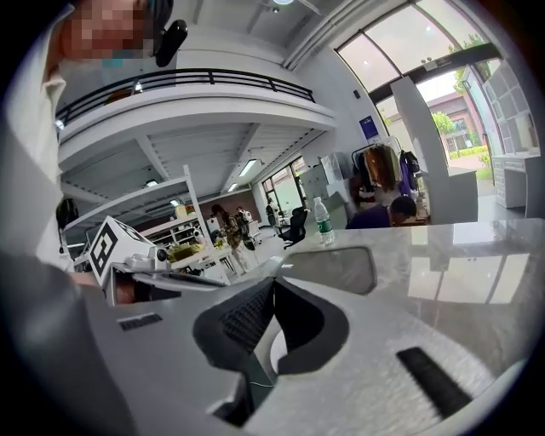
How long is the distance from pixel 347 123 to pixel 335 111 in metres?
0.50

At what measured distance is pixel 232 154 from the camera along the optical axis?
3.24 m

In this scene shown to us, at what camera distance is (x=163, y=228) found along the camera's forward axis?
1.08 m

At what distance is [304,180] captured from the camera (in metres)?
3.65

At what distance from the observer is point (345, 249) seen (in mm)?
482

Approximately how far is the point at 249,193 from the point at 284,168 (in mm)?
1798

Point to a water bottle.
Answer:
(321, 221)

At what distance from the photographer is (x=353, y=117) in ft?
7.48

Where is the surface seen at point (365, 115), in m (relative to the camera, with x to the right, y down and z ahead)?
(2.000, -2.142, 2.057)

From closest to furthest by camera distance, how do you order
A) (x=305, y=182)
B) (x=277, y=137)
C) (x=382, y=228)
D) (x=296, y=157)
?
(x=382, y=228), (x=277, y=137), (x=305, y=182), (x=296, y=157)

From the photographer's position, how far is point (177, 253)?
1175 millimetres

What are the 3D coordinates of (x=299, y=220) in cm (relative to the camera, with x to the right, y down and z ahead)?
(50.6, 15.8, 262.4)

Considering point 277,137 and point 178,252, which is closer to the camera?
point 178,252

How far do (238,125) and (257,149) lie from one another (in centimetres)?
134.8

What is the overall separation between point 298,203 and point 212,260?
3543 millimetres

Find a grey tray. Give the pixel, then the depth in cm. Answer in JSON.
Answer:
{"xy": [336, 267], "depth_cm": 39.1}

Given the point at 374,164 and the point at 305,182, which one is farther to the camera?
the point at 305,182

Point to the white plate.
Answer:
[280,352]

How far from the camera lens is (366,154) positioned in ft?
6.84

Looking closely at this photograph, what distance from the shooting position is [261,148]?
3.50m
